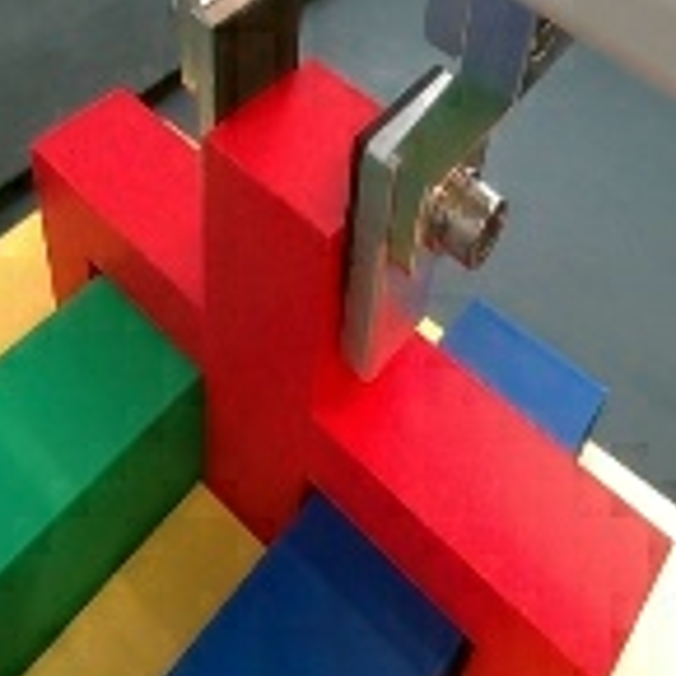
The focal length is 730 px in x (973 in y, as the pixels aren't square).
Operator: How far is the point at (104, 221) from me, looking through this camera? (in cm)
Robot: 16.8 cm
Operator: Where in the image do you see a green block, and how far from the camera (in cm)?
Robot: (30, 468), 14.8 cm
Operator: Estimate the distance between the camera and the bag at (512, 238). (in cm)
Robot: not in this picture
